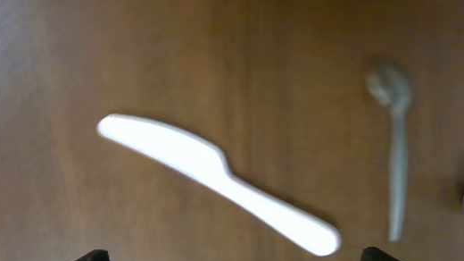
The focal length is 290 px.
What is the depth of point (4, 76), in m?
0.16
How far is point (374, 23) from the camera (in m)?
0.20
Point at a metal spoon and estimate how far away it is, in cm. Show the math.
Location: (388, 79)
Edges: (385, 60), (405, 202)
Apparent size = √((405 − 385)² + (202 − 60)²) = 143 px
Physical size ≈ 10.7 cm
Distance = focal length × physical size / apparent size = 290 × 10.7 / 143 = 21.7 cm
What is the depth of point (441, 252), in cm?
23.2
